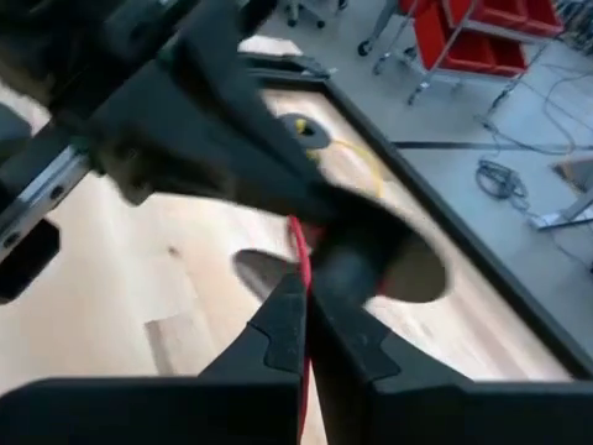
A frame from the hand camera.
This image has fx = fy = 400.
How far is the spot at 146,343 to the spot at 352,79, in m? About 2.906 meters, straight-line.
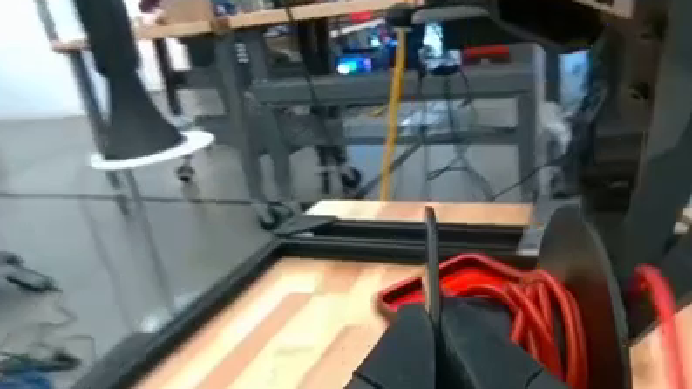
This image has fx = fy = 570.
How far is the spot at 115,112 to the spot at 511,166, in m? About 1.485 meters, straight-line.
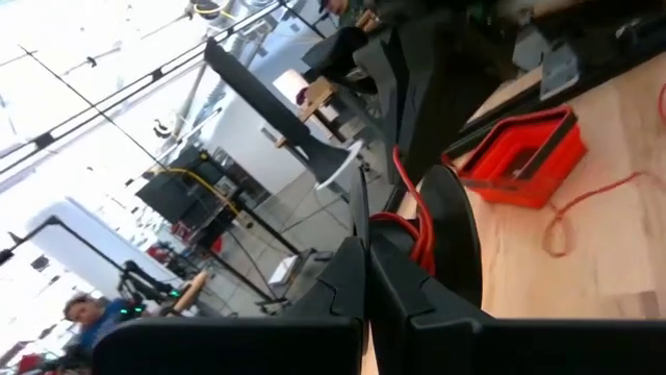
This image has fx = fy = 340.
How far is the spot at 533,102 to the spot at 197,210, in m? About 2.484 meters, straight-line.
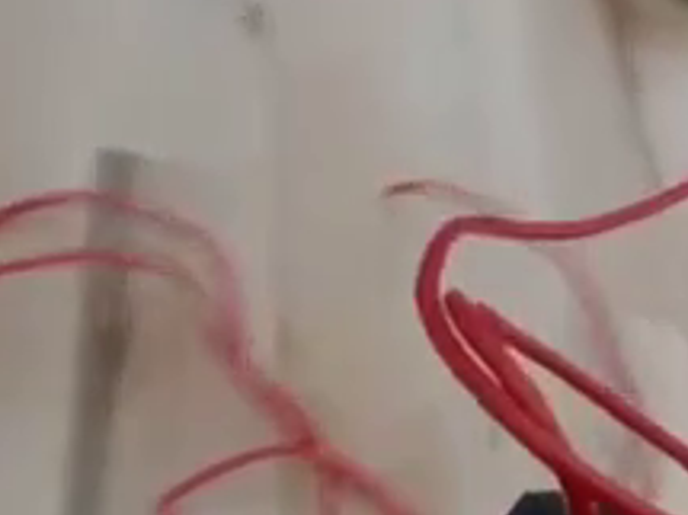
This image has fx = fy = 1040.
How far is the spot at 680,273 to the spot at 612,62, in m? About 0.088 meters, straight-line.
